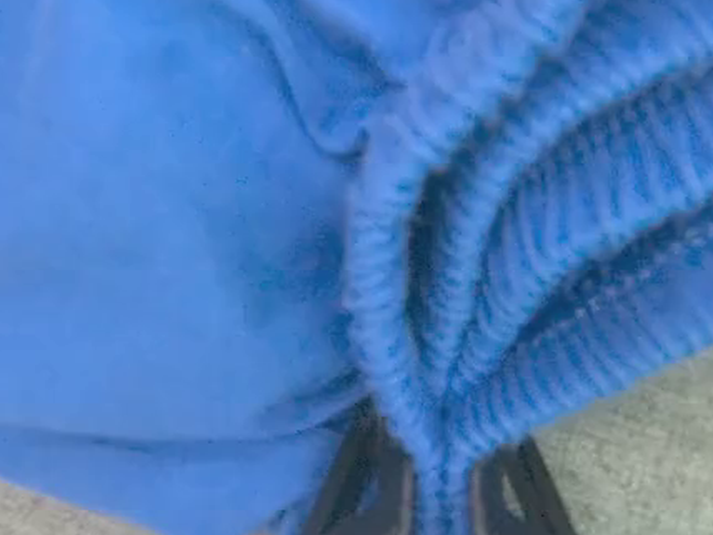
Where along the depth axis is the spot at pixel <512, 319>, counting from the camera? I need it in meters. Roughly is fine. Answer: 0.09 m
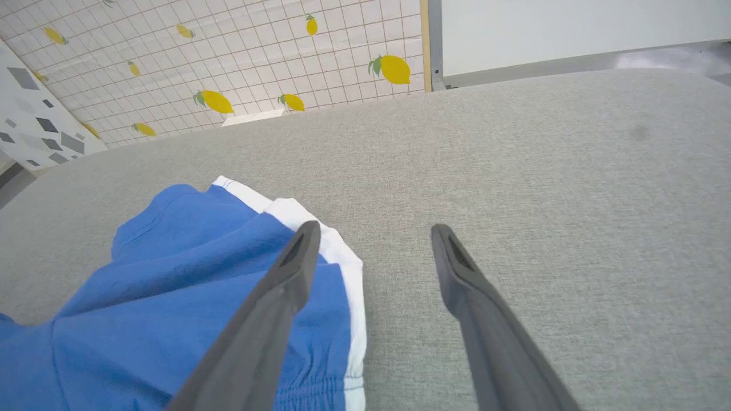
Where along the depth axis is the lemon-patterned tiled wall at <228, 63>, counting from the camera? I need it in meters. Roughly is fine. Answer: 0.82 m
